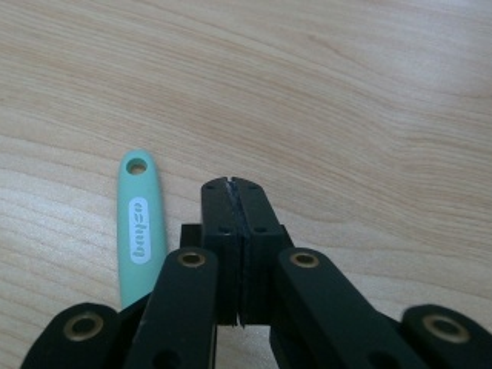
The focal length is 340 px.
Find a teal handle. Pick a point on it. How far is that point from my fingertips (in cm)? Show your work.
Where the fingertips would meet: at (227, 203), depth ≈ 11.2 cm
Teal handle: at (140, 222), depth ≈ 12.0 cm
Forward = object depth − fingertip depth = 12.0 − 11.2 = 0.8 cm
Right of the fingertips ≈ -3.0 cm
Down from the fingertips ≈ 0.7 cm
Straight-line distance = √(forward² + right² + down²) = √(0.8² + (-3.0)² + 0.7²) = 3.2 cm
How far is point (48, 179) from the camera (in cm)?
13.5
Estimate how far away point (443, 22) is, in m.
0.179
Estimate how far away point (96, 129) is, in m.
0.146
